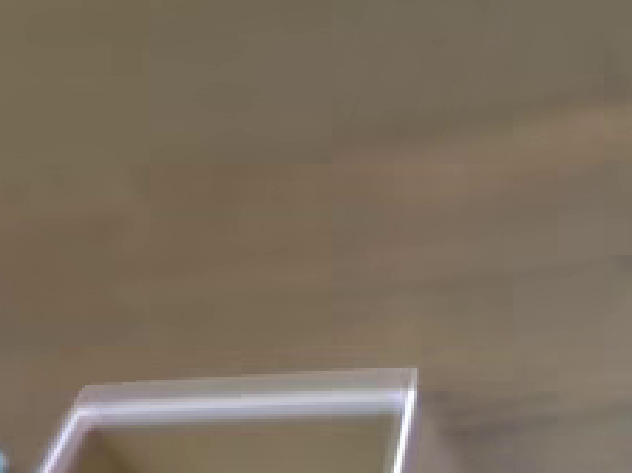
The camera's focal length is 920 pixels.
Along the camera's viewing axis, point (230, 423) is 46 cm out.
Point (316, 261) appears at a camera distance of 66 cm.
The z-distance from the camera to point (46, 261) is 81 cm.
